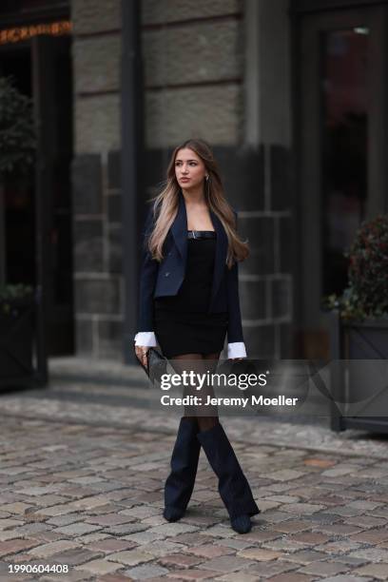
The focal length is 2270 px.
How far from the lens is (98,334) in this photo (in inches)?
839

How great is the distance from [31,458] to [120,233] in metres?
7.33

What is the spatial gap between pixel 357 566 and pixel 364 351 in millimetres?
4942

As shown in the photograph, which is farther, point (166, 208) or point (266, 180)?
point (266, 180)

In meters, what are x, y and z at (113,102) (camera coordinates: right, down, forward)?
(-0.74, -1.73, 20.89)

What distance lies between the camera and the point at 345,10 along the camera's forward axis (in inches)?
762

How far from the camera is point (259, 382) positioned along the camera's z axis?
1095 cm

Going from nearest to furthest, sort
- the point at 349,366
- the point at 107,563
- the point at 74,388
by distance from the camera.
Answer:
the point at 107,563, the point at 349,366, the point at 74,388

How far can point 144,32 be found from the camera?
20.4 m

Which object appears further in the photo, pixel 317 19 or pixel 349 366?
pixel 317 19

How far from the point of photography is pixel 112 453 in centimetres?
1403

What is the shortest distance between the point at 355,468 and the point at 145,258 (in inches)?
112

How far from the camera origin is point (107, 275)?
21.1 m

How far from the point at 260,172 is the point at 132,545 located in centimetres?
967

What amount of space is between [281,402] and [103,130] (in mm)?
8751

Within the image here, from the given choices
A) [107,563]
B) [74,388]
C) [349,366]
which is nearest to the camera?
[107,563]

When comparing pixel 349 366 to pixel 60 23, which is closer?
pixel 349 366

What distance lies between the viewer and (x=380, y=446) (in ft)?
46.0

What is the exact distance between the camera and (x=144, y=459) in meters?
13.6

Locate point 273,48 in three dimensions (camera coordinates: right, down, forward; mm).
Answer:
(682, -2088, 19547)

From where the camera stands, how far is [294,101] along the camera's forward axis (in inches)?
789

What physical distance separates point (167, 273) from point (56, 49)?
12.2 m

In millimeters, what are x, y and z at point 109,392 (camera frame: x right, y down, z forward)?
(-687, 826, 18562)
